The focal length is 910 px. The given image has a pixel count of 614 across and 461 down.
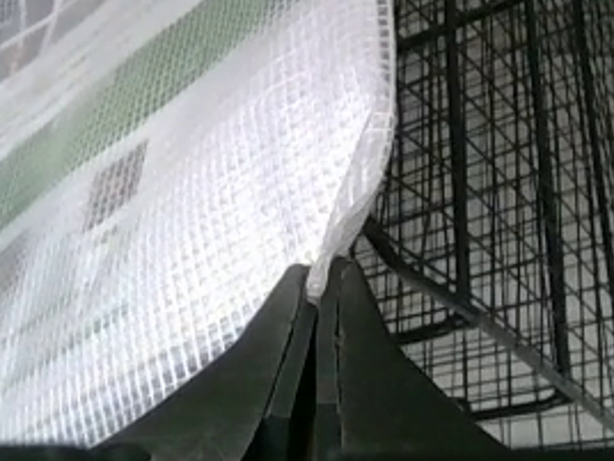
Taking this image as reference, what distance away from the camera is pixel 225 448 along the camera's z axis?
7.7 centimetres

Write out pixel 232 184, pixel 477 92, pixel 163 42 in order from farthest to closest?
pixel 477 92, pixel 163 42, pixel 232 184

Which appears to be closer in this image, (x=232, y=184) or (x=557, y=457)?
(x=557, y=457)

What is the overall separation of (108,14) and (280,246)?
0.509 feet

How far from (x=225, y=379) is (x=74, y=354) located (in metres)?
0.10

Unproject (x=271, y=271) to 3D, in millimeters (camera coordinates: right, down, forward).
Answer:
(-6, 7, 160)

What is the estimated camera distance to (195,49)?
226 millimetres

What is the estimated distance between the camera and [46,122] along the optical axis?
27.5 centimetres

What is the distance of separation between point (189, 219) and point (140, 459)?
11.2 cm

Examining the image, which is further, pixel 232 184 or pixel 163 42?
pixel 163 42

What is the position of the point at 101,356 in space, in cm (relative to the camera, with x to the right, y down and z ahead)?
(-4.0, 2.5, 18.3)

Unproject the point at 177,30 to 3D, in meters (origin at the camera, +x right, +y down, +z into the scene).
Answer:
(-0.034, -0.053, 0.241)

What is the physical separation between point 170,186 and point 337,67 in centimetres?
4.7

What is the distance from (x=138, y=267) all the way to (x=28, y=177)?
0.296 ft

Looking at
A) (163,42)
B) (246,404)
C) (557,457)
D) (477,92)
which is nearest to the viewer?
(557,457)

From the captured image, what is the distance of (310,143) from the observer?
16.9 centimetres

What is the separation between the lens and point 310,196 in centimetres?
16.2

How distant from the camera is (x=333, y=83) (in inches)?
6.78

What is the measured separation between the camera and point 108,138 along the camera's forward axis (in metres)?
0.24

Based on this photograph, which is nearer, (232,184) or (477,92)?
(232,184)

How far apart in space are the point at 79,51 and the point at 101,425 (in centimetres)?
15.2

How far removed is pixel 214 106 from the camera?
0.20 meters

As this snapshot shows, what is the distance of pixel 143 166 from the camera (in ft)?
0.70
